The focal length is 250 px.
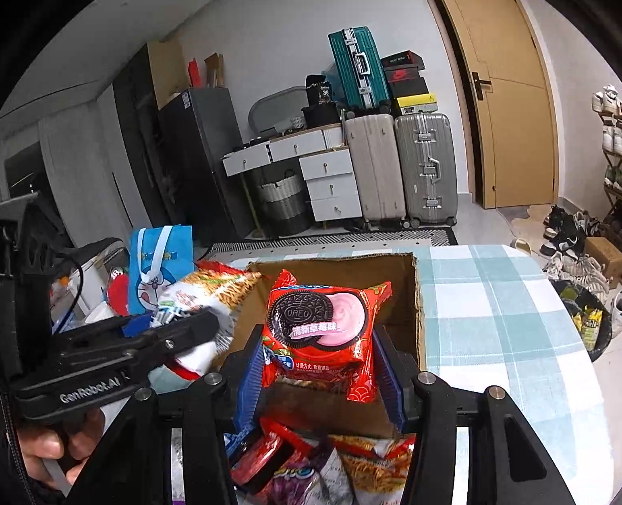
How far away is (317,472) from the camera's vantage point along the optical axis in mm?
95

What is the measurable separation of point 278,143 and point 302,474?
1749 mm

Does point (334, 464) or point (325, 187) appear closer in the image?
point (334, 464)

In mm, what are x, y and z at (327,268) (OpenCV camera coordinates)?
(17, 17, 264)

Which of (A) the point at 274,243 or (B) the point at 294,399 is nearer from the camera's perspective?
(B) the point at 294,399

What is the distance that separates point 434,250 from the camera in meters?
0.402

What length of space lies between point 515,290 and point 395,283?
19.9 centimetres

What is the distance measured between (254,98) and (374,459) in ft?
7.790

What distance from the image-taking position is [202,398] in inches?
2.30

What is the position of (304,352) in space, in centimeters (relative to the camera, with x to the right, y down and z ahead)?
(-0.3, 4.1, 9.6)

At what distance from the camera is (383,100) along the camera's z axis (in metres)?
1.320

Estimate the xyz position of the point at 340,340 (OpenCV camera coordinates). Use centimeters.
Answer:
(1.2, 3.6, 9.6)

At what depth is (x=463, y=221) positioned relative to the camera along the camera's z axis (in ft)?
4.961

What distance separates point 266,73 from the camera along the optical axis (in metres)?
1.714

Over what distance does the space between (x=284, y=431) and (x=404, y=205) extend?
1.616 meters

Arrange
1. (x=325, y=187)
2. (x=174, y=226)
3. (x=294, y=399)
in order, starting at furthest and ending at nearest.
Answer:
(x=325, y=187)
(x=174, y=226)
(x=294, y=399)

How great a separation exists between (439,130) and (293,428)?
1.599 metres

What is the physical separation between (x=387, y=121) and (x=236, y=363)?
1.594m

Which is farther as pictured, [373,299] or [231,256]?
[231,256]

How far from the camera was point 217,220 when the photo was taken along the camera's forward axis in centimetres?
197.6

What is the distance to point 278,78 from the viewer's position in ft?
5.638

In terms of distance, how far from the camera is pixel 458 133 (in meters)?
1.563

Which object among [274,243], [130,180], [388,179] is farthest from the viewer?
[130,180]
